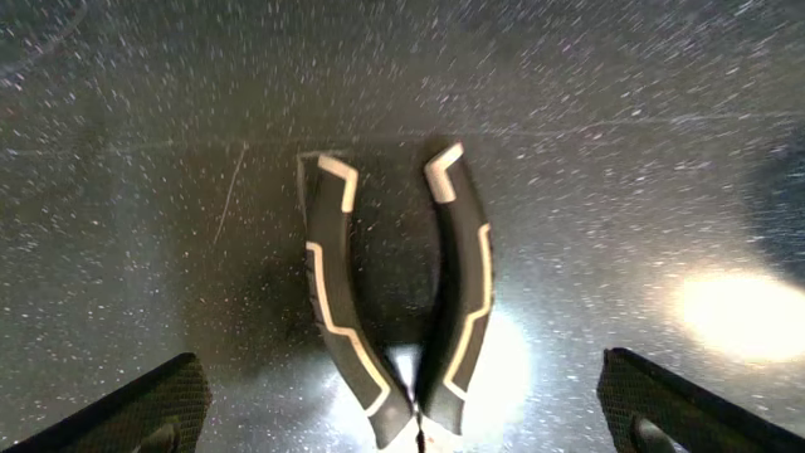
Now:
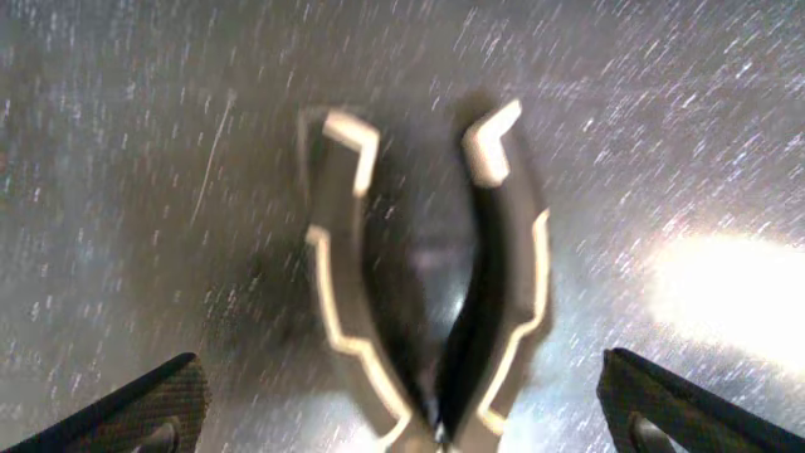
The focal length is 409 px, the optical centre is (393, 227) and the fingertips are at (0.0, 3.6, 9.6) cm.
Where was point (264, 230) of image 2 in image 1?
[271, 246]
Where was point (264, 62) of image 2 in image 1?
[270, 119]
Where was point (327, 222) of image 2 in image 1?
[320, 237]
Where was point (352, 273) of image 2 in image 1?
[340, 275]
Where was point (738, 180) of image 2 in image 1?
[641, 197]
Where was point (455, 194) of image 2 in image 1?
[420, 213]
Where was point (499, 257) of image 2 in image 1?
[455, 259]
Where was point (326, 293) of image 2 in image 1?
[320, 291]
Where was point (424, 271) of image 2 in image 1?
[398, 273]
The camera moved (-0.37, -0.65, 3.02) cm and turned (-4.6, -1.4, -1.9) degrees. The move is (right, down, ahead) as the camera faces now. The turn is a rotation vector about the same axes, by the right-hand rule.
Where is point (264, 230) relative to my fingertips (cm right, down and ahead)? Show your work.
Match in image 1: (271, 246)
Lens distortion: small
Without the rotation = (271, 246) rotated by (4.6, 1.4, 1.9) degrees = (282, 209)
Shift in y = 209 - 230 = -21 px
Pixels from centre = 209 - 227 = -18 px
Depth = (focal length * move down - pixels from centre * move ahead) / shift = (409 * (-0.65) - (-18) * 3.02) / (-21) = (-265.85 - (-54.36)) / (-21) = -211.49 / (-21) = 10.1 cm
Right of the camera = (x - centre x) * depth / focal length = (264 - 393) * 10.1 / 409 = -3.2 cm
Down from the camera = (y - centre y) * depth / focal length = (230 - 227) * 10.1 / 409 = 0.1 cm
Offset = (right, down, depth) - fingertips = (-3.2, 0.1, 10.1) - (0.0, 3.6, 9.6) = (-3.2, -3.5, 0.5) cm
Would closing now pinch that exact spot? no
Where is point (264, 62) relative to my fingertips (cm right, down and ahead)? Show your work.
Match in image 1: (270, 119)
Lens distortion: small
Without the rotation = (270, 119) rotated by (4.6, 1.4, 1.9) degrees = (282, 80)
Shift in x = 282 - 264 = 18 px
Pixels from centre = 282 - 393 = -111 px
Depth = (focal length * move right - pixels from centre * move ahead) / shift = (409 * (-0.37) - (-111) * 3.02) / 18 = (-151.33 - (-335.22)) / 18 = 183.89 / 18 = 10.2 cm
Right of the camera = (x - centre x) * depth / focal length = (264 - 393) * 10.2 / 409 = -3.2 cm
Down from the camera = (y - centre y) * depth / focal length = (62 - 227) * 10.2 / 409 = -4.1 cm
Offset = (right, down, depth) - fingertips = (-3.2, -4.1, 10.2) - (0.0, 3.6, 9.6) = (-3.2, -7.7, 0.6) cm
Would closing now pinch that exact spot? no
